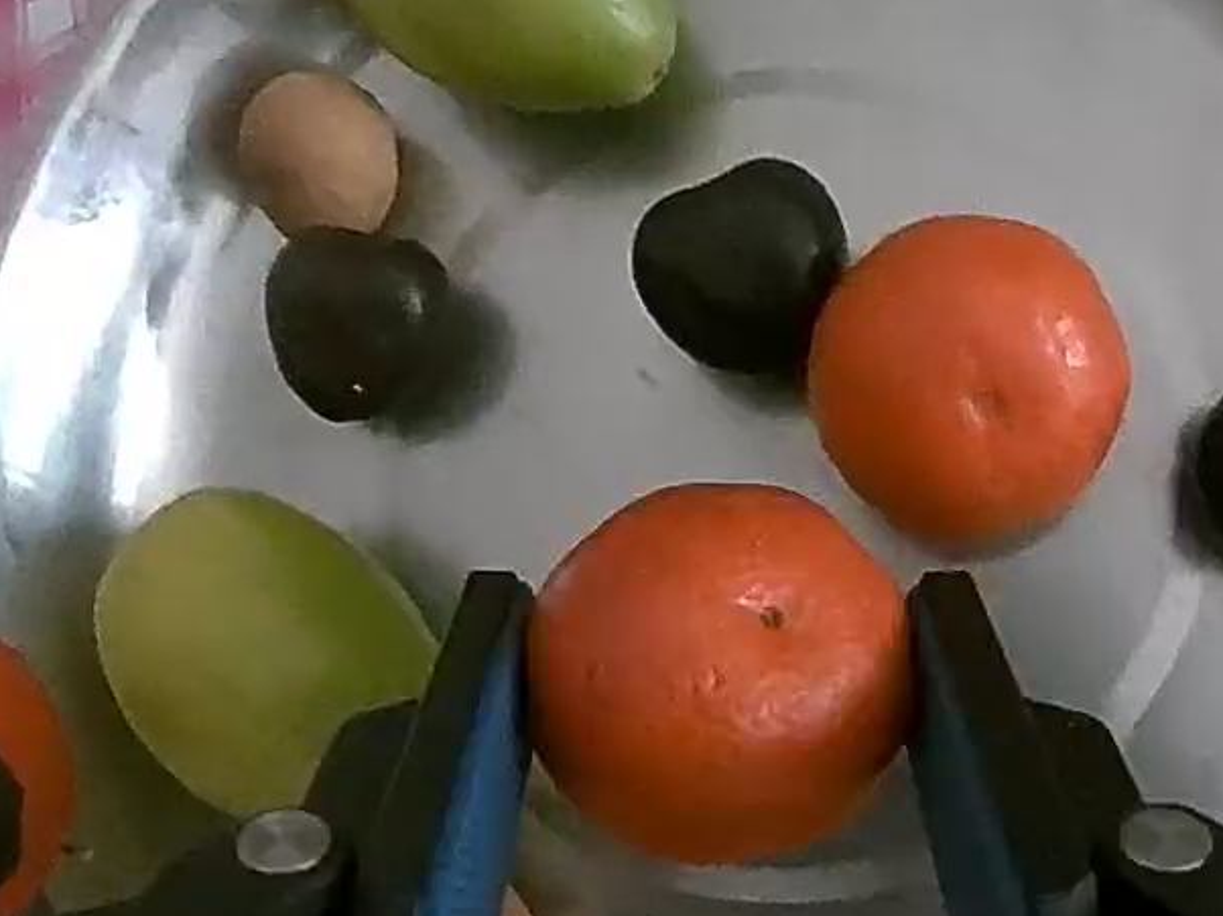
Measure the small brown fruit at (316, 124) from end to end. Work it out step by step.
True size ≈ 2.3 cm
Endpoints: (315, 67), (319, 228)
Size in pixels = √((319 - 315)² + (228 - 67)²) = 161 px
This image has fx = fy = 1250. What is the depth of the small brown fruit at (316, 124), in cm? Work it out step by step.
Distance from the camera = focal length · true size / size in pixels = 1250 · 2.3 / 161 = 17.9 cm
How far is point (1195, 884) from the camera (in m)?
0.071
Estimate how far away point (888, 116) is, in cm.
16.8
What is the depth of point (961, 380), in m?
0.125
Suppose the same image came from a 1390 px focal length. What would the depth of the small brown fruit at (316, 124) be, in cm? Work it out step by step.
Distance from the camera = focal length · true size / size in pixels = 1390 · 2.3 / 161 = 19.9 cm
